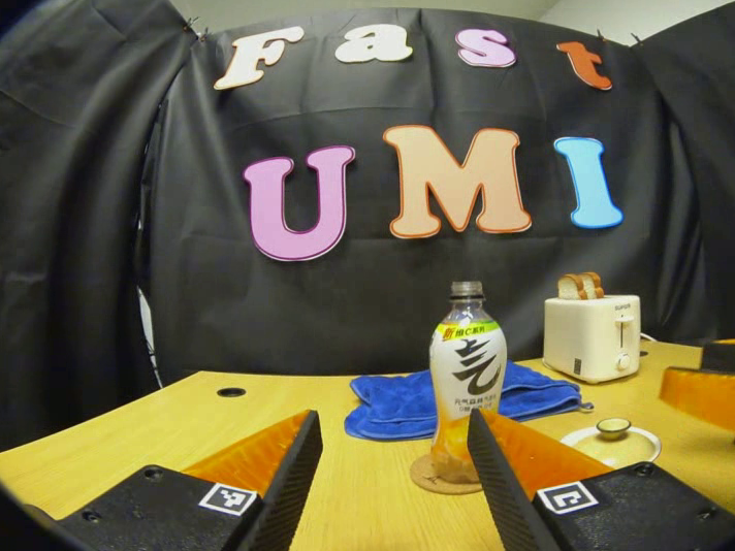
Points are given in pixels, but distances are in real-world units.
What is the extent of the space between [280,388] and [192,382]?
189 millimetres

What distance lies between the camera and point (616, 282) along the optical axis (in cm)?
69.0

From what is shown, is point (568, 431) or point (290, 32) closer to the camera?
point (568, 431)

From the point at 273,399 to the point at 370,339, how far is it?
28.0 cm

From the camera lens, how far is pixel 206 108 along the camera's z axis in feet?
2.274

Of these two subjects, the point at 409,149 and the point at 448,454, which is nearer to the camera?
the point at 448,454

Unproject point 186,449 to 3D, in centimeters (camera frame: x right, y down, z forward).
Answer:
(-20.7, 21.9, 28.1)

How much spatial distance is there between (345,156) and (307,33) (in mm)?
570

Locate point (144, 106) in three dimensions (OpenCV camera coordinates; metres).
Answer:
(-0.594, -0.485, 0.601)

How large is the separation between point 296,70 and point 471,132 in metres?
0.524

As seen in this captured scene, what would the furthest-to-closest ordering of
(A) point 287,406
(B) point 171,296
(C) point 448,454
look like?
(B) point 171,296 → (A) point 287,406 → (C) point 448,454

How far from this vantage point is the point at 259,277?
0.687 m

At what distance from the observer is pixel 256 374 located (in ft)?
2.213

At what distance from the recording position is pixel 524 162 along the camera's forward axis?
0.744 m

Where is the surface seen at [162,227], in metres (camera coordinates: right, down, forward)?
(-0.455, -0.116, 0.623)

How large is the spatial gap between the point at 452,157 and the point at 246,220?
1.683 feet

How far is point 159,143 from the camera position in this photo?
63.5cm

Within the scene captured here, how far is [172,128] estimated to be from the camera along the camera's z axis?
64.6 centimetres

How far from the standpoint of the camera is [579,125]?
0.752 m

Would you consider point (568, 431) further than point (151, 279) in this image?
No

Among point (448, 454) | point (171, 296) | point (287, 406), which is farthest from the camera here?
point (171, 296)

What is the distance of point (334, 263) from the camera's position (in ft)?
2.295

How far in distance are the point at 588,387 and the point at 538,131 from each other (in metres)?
0.771
